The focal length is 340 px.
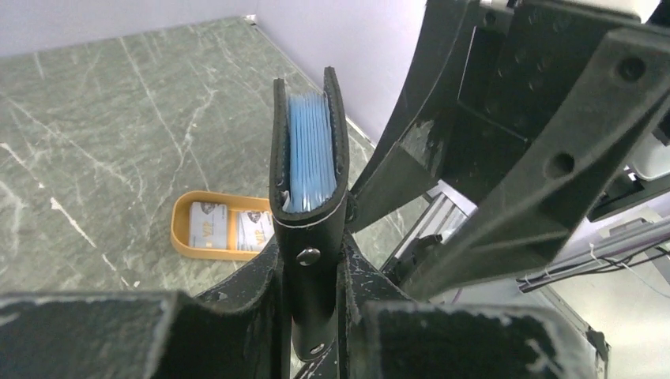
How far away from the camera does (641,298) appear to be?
86.8cm

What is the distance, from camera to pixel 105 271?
0.47m

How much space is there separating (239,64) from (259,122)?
0.18 meters

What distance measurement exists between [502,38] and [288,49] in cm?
89.2

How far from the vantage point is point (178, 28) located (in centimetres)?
78.0

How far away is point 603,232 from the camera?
0.71 metres

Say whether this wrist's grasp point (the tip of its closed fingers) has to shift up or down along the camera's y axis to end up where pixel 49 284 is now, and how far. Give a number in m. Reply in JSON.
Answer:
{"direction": "down", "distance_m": 0.102}

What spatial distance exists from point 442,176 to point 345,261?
0.12 m

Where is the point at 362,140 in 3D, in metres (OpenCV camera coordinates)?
(0.071, -0.128, 0.860)

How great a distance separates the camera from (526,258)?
0.495 feet

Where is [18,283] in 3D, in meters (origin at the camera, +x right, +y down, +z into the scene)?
(-0.394, 0.115, 0.421)

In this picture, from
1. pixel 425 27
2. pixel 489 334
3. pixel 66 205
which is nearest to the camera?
pixel 489 334

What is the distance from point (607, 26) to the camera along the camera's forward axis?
0.11 metres

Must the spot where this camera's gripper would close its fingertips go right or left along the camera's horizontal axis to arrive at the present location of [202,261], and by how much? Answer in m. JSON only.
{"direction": "left", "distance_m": 0.201}

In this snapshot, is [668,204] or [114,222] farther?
[668,204]

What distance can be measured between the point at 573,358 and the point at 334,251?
0.07 m

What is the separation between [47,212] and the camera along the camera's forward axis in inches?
18.69

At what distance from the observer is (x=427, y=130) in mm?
164

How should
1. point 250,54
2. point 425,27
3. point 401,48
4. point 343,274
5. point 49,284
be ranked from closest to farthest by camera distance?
1. point 343,274
2. point 425,27
3. point 49,284
4. point 401,48
5. point 250,54

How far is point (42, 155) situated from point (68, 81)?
0.16 metres

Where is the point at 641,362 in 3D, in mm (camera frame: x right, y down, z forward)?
(832, 461, 915)

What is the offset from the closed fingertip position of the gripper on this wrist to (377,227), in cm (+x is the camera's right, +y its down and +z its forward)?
(9.8, 6.0, 58.2)

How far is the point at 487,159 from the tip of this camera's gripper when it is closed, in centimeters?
9.1

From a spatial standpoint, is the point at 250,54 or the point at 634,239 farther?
the point at 250,54

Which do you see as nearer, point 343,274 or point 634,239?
point 343,274

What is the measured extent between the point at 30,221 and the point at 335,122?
55.0cm

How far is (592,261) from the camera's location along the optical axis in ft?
2.31
